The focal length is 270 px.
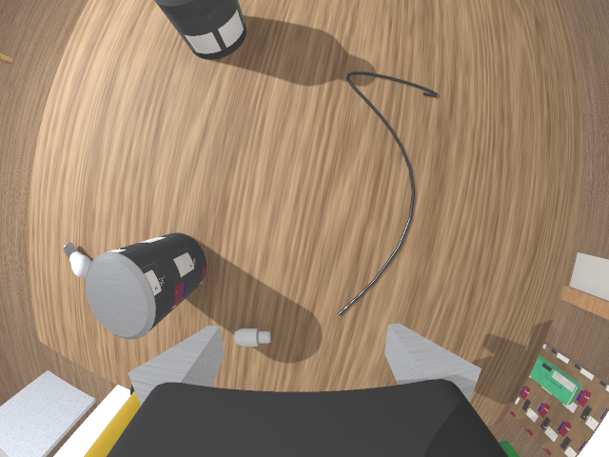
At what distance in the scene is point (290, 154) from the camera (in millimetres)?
266

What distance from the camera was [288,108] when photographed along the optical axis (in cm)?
26.0

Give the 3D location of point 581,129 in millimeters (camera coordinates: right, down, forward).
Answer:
(467, -168, 266)

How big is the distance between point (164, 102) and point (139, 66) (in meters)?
0.07

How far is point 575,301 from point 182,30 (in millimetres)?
2175

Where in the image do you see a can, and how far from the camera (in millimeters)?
(144, 283), 154 millimeters

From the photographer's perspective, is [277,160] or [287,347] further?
[287,347]

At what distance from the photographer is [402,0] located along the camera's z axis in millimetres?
246

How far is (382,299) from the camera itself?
283mm

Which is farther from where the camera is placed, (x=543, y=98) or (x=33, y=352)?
(x=33, y=352)

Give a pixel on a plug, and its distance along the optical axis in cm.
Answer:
(251, 337), 26.5 cm

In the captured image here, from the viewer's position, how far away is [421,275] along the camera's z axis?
0.28 m

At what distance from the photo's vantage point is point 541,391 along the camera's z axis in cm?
112.0

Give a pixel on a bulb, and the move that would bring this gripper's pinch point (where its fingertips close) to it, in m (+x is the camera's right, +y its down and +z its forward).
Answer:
(77, 260), offset (-0.273, -0.013, 0.133)

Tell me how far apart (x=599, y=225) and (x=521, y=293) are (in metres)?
2.20

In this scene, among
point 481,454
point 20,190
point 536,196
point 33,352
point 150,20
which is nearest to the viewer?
point 481,454

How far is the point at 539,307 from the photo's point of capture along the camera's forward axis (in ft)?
0.96

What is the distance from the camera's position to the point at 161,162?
0.862 feet

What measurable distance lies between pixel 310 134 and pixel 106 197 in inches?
9.83

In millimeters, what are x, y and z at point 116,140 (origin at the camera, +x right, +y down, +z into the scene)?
(-222, -104, 258)
